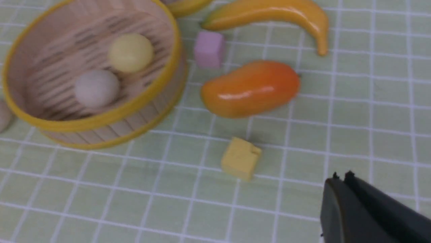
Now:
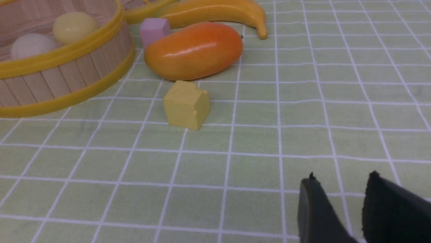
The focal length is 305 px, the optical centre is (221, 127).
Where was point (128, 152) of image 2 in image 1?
[188, 201]
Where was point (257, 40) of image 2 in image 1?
[315, 56]
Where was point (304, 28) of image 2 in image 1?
[366, 41]
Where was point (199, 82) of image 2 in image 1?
[251, 118]
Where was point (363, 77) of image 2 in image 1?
[419, 127]
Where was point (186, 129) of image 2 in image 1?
[238, 179]
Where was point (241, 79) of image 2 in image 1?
[293, 116]
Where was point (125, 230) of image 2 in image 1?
out of view
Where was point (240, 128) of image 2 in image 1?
[288, 183]
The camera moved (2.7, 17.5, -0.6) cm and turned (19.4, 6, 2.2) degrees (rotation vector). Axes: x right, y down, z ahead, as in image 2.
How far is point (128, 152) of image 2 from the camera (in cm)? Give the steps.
Same point in image 1: (188, 201)
Lens distortion: small
Without the rotation = (188, 201) rotated by (-19.4, -6, -2.2) degrees = (152, 330)
Parallax in y = 330 − 152 = 178 px
Pixels from centre = 330 − 127 = 203 px
Depth = (focal length × move down − pixels from centre × move ahead) ÷ parallax = (305 × 17.5 − 203 × (-0.6)) ÷ 178 = (5337.5 − (-121.8)) ÷ 178 = 5459.3 ÷ 178 = 30.7 cm
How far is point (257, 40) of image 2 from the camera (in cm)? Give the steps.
Same point in image 1: (315, 56)
Lens distortion: small
Without the rotation = (315, 56) rotated by (-19.4, -6, -2.2) degrees = (278, 158)
Parallax in y = 158 − 40 = 118 px
Pixels from centre = 158 − 127 = 31 px
Depth = (focal length × move down − pixels from centre × move ahead) ÷ parallax = (305 × 17.5 − 31 × (-0.6)) ÷ 118 = (5337.5 − (-18.6)) ÷ 118 = 5356.1 ÷ 118 = 45.4 cm
